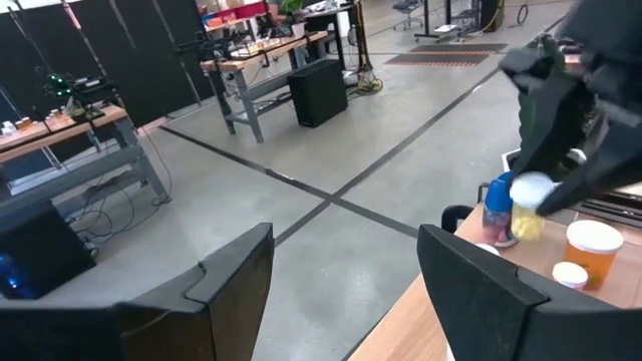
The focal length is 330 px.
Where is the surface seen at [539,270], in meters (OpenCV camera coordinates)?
(0.260, 0.105, 0.386)

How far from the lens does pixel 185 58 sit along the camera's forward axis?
4548 millimetres

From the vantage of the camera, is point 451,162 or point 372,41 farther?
point 372,41

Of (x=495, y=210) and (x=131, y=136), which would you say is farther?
(x=131, y=136)

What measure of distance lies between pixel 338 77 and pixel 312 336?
2.651 m

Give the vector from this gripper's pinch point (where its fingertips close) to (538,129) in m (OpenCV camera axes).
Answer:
(0.159, -0.061, 0.144)

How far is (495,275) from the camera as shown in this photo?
69mm

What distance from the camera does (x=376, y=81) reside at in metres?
3.913

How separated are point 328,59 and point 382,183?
5.811 ft

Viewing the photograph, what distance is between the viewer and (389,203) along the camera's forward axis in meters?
2.119

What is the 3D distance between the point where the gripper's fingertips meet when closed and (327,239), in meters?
1.881

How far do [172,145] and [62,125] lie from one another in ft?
5.514

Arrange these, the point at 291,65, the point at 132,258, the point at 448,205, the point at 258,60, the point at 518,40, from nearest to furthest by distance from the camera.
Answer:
the point at 448,205 → the point at 132,258 → the point at 258,60 → the point at 291,65 → the point at 518,40

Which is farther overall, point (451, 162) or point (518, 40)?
point (518, 40)

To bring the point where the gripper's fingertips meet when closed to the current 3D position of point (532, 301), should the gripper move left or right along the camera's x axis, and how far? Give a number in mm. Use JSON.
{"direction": "right", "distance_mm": 28}

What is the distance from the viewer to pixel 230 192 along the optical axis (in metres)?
2.645

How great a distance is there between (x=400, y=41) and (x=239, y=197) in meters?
4.255

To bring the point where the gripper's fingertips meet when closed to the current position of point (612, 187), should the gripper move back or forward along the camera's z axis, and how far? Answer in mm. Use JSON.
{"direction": "forward", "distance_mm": 104}

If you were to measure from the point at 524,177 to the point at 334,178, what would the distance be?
7.344ft

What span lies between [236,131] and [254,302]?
3.834 meters

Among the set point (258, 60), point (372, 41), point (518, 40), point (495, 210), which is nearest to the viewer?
point (495, 210)

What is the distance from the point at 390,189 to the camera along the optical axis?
7.390 feet

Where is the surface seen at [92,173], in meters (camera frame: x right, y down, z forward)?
(-1.656, -0.066, 2.315)

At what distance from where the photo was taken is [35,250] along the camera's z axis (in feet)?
6.510

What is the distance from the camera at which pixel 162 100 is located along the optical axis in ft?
14.661

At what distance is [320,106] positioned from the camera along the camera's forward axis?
3330 mm

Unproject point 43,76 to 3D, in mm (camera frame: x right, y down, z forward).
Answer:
(-3050, -1163, 3508)
